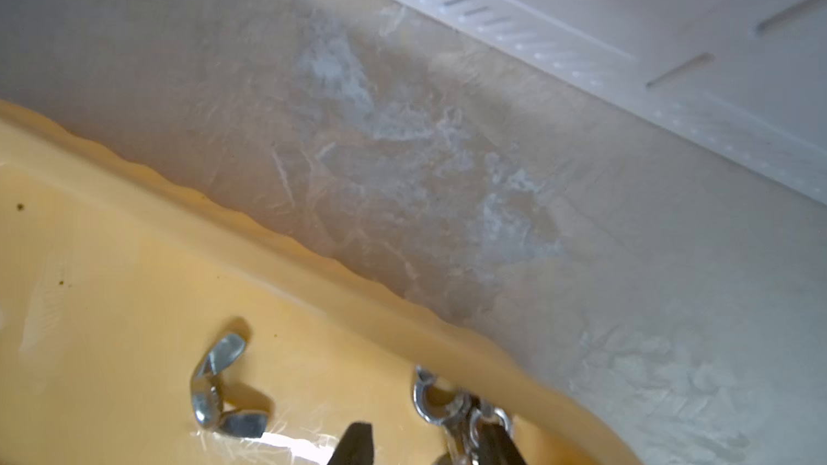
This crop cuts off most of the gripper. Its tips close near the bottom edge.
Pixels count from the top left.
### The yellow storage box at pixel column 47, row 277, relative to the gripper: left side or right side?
Left!

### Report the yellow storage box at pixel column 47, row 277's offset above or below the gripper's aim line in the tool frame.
Up 2.2 centimetres

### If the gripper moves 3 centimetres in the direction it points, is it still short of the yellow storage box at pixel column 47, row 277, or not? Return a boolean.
true

